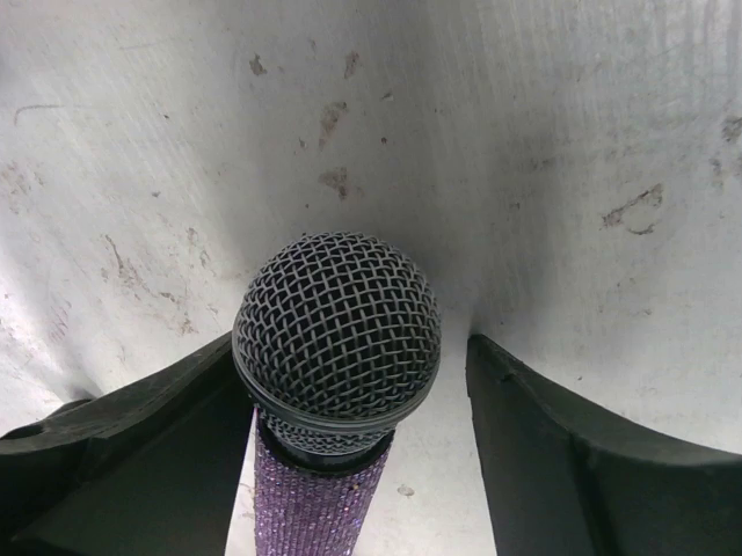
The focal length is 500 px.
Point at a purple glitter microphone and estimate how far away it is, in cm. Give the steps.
Location: (336, 333)
Endpoints: (251, 394), (426, 394)
Apparent size = 426 − 251 = 175 px
Real size ≈ 3.8 cm
Distance = focal length × real size ÷ apparent size = 500 × 3.8 ÷ 175 = 10.9 cm
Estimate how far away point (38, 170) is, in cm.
14.7
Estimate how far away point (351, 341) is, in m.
0.102
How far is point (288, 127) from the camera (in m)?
0.123
